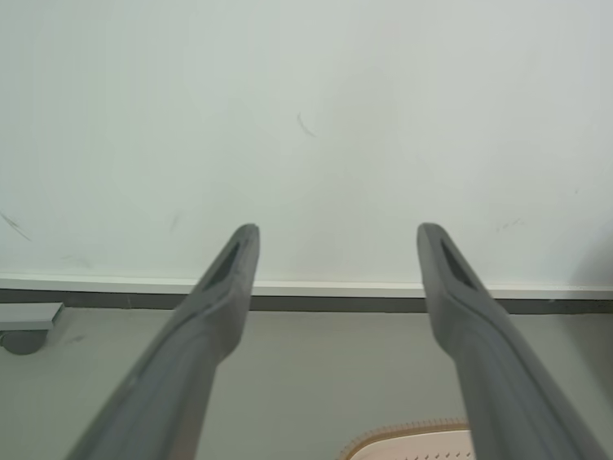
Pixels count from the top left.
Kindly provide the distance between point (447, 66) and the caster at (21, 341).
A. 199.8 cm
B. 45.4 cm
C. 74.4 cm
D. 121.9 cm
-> C
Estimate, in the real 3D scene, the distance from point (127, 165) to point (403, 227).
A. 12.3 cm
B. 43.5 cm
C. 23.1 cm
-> B
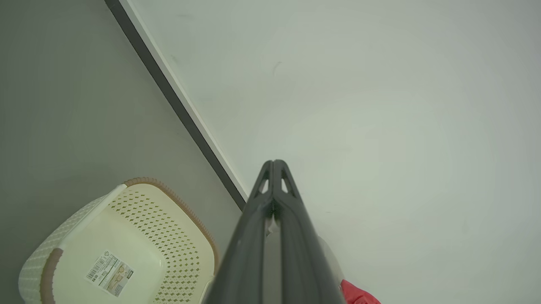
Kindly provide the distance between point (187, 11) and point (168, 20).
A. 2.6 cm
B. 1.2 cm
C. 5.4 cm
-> C
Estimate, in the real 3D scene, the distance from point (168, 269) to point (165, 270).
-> 1.3 cm
